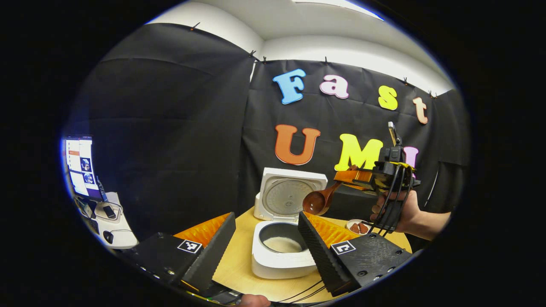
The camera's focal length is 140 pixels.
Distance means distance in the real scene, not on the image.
Operator: Distance of the point at (341, 158) relative to the point at (198, 208)? Roughly is fine.
Robot: About 103 cm apart.
Operator: Is the point at (341, 158) more distant from the camera than 100 cm? Write 1 for yes and 0 for no.
Robot: 0
Operator: Is the separation between the point at (172, 156) and the camera under 100 cm? Write 1 for yes and 0 for no.
Robot: 1
Operator: For the point at (320, 170) and the point at (270, 202), which is farther from the camera?
Robot: Looks like the point at (320, 170).
Operator: Relative to the camera, is the point at (198, 208) farther off than the point at (241, 154)? Write 1 for yes and 0 for no.
Robot: 0
Operator: What is the distance between the camera and the point at (357, 209)? Roughly is fine.
Robot: I'd say 76 cm.
